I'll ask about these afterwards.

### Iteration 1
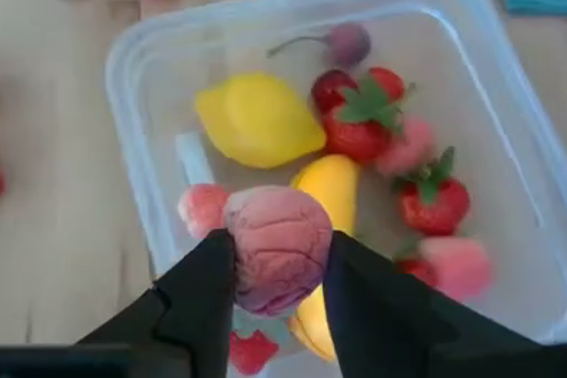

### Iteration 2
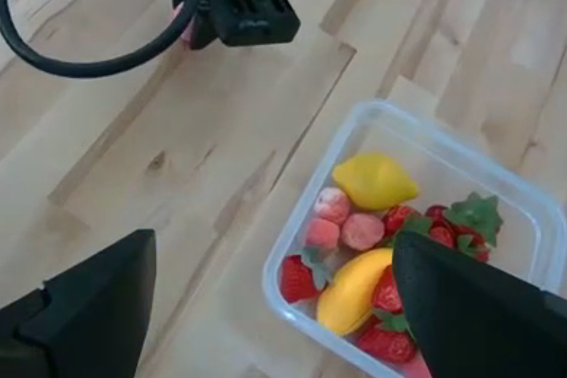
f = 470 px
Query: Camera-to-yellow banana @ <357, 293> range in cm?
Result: 30.4 centimetres
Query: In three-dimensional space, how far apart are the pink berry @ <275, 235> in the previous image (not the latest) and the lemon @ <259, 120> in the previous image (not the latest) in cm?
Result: 12.2 centimetres
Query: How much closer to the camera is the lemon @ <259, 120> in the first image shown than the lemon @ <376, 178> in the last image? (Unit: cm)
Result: 13.2 centimetres
